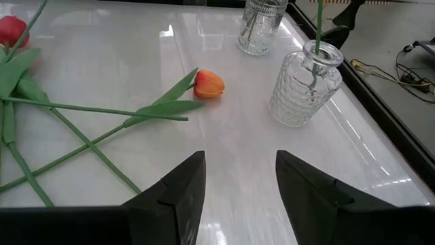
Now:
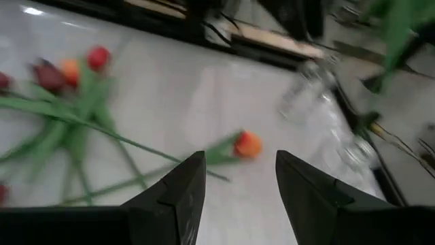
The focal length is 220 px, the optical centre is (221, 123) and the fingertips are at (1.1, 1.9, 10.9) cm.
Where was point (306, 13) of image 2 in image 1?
out of view
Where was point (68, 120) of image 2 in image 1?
out of view
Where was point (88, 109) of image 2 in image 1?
[8, 84]
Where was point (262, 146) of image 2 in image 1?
[224, 84]
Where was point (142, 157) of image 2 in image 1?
[87, 121]
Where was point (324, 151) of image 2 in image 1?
[289, 68]
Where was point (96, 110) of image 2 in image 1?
[20, 83]
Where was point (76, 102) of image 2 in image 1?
out of view
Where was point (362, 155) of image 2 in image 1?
[327, 57]
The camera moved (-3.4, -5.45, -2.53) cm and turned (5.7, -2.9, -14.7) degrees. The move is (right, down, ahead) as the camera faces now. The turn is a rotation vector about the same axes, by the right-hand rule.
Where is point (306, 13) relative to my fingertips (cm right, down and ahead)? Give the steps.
Match in image 1: out of view, so can't triangulate
Estimated depth ≈ 26.6 cm
Right of the camera = (x − centre x) × depth ÷ focal length = (306 − 221) × 26.6 ÷ 220 = 10.3 cm
Down from the camera = (y − centre y) × depth ÷ focal length = (13 − 123) × 26.6 ÷ 220 = -13.3 cm
From the fingertips = (right, down, depth) − fingertips = (10.3, -13.3, 26.6) − (1.1, 1.9, 10.9) = (9.2, -15.2, 15.7) cm
Between the fingers? no
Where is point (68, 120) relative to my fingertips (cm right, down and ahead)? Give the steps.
Match in image 1: out of view, so can't triangulate
Estimated depth ≈ 26.4 cm
Right of the camera ≈ -18.5 cm
Down from the camera ≈ -0.3 cm
From the fingertips = (right, down, depth) − fingertips = (-18.5, -0.3, 26.4) − (1.1, 1.9, 10.9) = (-19.6, -2.2, 15.5) cm
Between the fingers? no
